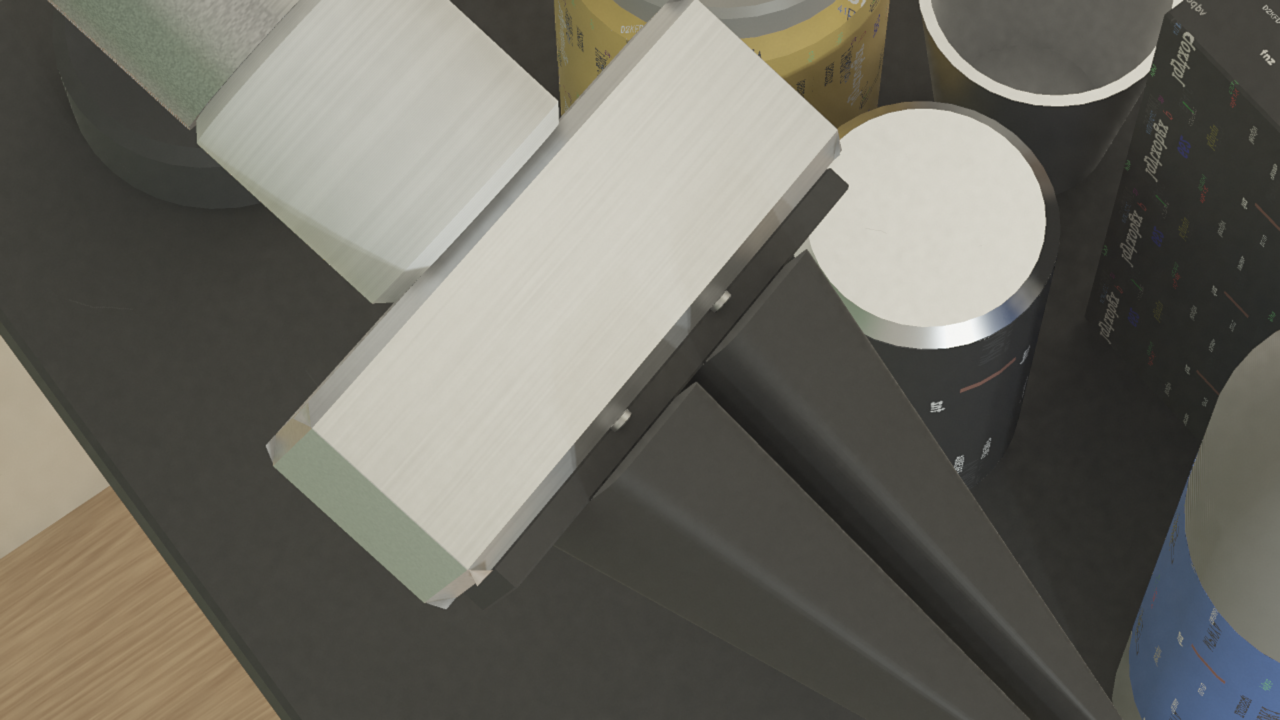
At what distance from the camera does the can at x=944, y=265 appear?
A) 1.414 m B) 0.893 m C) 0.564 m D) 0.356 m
B

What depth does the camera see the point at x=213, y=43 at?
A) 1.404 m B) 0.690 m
B

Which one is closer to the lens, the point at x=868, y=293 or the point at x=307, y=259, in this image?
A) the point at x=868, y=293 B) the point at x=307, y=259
A

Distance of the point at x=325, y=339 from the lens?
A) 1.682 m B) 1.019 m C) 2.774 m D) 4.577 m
B

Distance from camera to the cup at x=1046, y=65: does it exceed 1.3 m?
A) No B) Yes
A

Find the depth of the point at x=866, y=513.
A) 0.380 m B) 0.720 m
B

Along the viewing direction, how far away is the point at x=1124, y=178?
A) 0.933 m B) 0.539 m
A

